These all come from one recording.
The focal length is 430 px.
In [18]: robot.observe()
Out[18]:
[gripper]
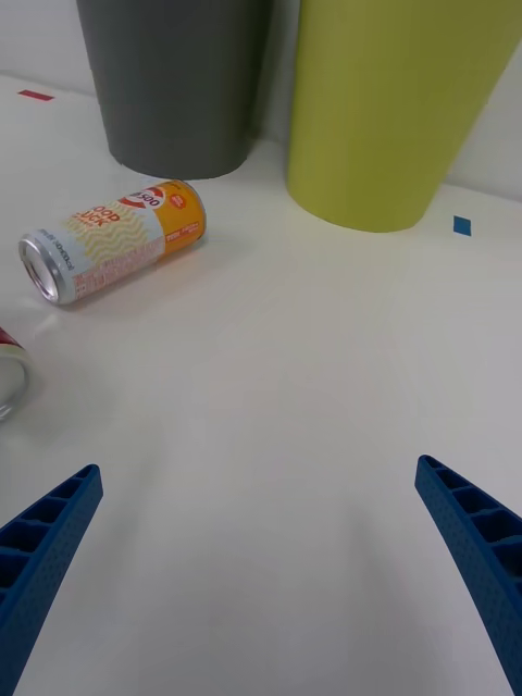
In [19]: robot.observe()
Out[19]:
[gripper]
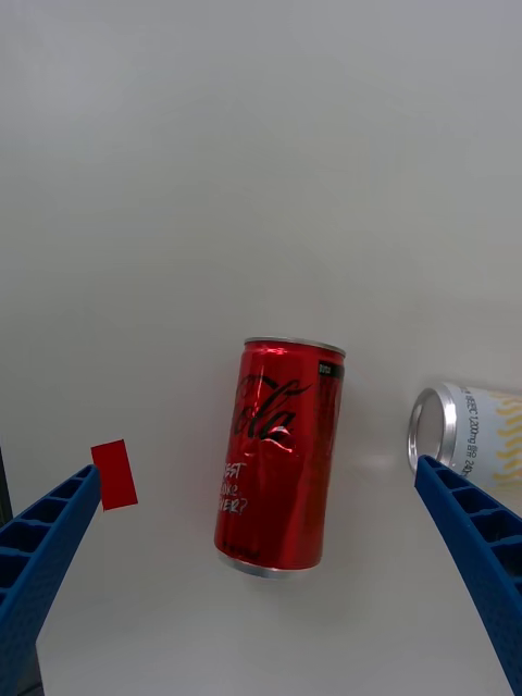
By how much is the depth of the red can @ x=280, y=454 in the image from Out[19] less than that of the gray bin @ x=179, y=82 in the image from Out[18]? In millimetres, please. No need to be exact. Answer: 197 mm
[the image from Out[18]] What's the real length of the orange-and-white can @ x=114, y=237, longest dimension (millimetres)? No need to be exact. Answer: about 141 mm
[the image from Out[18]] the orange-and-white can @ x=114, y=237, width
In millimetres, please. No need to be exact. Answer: about 53 mm
